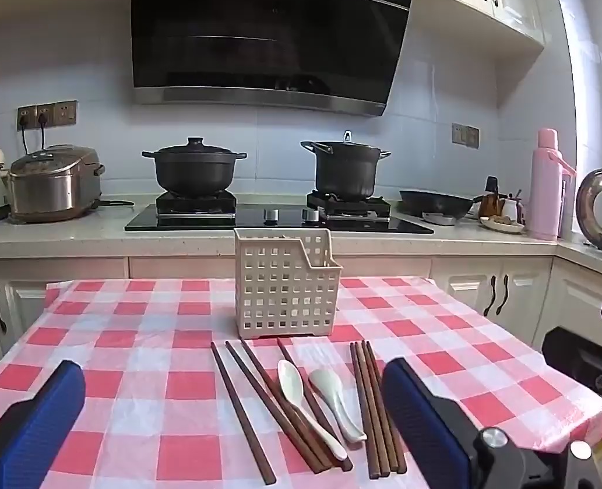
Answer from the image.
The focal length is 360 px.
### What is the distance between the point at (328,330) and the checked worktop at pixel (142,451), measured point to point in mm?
They're about 329 mm apart.

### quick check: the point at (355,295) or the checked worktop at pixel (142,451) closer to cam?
It looks like the checked worktop at pixel (142,451) is nearer.

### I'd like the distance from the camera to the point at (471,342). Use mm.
I'd estimate 525 mm.

